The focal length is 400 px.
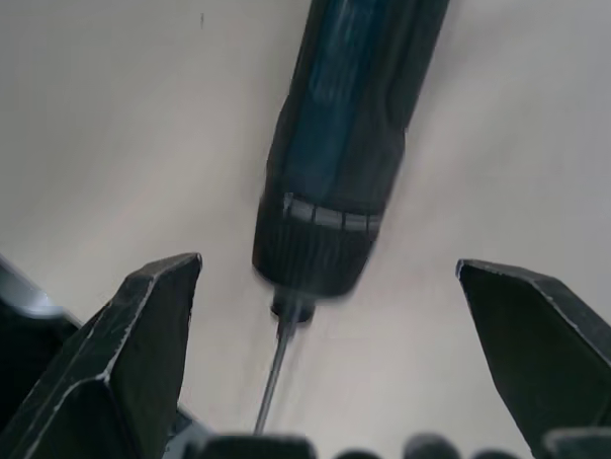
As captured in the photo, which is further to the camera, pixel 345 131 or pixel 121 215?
pixel 121 215

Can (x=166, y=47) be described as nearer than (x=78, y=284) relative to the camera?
Yes

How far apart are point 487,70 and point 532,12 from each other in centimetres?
2.1

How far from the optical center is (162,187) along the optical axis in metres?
0.15

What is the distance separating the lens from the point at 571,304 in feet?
0.23

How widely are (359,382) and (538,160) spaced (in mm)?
110

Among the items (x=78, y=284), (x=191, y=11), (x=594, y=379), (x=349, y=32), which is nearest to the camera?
(x=594, y=379)

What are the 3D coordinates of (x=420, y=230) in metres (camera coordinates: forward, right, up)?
(0.143, 0.042, -0.001)

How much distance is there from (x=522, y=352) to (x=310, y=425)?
124 millimetres

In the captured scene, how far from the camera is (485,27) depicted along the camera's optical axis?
0.401 ft

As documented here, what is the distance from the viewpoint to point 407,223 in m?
0.14

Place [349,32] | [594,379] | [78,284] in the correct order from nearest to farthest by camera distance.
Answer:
[594,379] < [349,32] < [78,284]

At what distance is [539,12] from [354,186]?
81 millimetres

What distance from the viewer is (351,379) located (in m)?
0.17

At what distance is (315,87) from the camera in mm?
105

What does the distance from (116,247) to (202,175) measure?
0.05 metres

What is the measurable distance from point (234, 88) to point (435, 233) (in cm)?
8.8

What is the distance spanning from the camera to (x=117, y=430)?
2.38 inches

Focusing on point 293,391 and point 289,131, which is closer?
point 289,131

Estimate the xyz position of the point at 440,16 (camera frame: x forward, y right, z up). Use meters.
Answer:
(0.103, 0.036, 0.056)

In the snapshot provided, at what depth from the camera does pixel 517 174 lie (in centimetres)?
13.4

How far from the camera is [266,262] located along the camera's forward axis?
4.88 inches

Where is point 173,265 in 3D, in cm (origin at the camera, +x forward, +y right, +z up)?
(8.4, -2.8, -0.8)
